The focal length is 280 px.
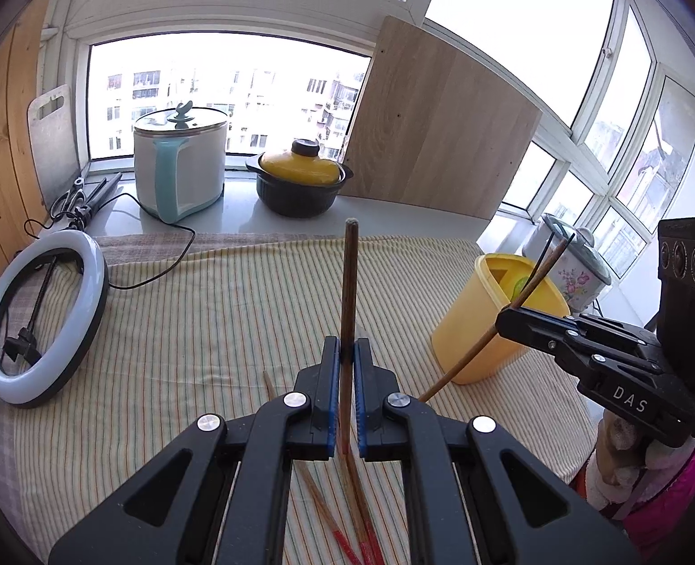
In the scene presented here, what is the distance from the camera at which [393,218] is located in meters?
0.585

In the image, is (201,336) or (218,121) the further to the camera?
(218,121)

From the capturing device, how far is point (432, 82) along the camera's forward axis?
449 millimetres

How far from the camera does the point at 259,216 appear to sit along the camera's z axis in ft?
1.479

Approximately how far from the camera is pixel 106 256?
28.2 cm

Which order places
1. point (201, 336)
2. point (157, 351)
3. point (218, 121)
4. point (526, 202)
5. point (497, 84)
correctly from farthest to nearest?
point (526, 202)
point (497, 84)
point (218, 121)
point (201, 336)
point (157, 351)

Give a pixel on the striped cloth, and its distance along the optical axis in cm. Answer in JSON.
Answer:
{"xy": [208, 315], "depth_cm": 28.7}

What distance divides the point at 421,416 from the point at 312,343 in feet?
0.808

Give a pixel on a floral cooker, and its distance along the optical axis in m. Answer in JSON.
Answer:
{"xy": [576, 270], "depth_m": 0.480}

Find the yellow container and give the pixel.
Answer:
[466, 344]

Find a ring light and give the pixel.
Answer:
[91, 306]

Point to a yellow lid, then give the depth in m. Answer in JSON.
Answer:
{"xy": [298, 180], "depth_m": 0.423}

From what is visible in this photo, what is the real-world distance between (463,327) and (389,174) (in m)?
0.421

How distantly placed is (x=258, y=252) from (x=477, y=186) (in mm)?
633

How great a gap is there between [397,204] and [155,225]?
52.4 centimetres

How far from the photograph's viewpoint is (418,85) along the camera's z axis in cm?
45.0

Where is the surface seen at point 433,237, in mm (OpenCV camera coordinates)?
(190, -99, 587)

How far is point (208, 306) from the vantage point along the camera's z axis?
295 millimetres

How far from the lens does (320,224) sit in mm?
484

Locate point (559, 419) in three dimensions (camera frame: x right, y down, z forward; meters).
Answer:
(0.351, 0.229, 0.315)

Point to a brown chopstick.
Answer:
[349, 284]

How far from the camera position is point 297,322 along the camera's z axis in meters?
0.322

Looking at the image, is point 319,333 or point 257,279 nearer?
point 319,333
